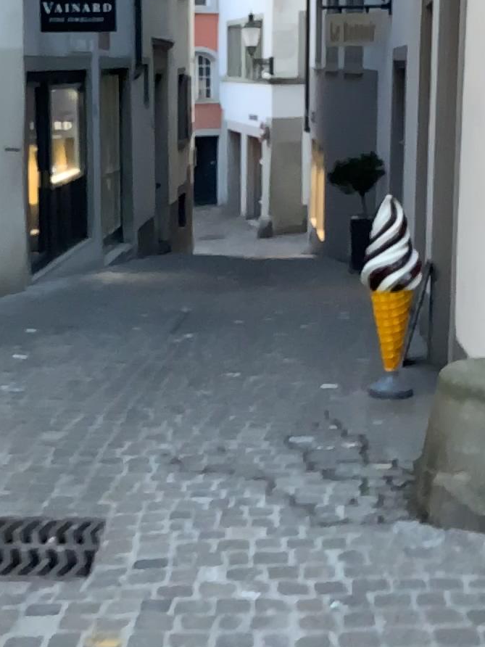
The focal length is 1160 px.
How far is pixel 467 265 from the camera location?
4.68 m

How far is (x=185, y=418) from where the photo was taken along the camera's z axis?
496 centimetres

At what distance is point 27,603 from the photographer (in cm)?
319

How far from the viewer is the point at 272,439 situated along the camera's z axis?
4647 mm

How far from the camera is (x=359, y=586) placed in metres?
3.20

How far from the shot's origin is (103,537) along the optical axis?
3674 mm

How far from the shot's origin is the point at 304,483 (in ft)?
13.5
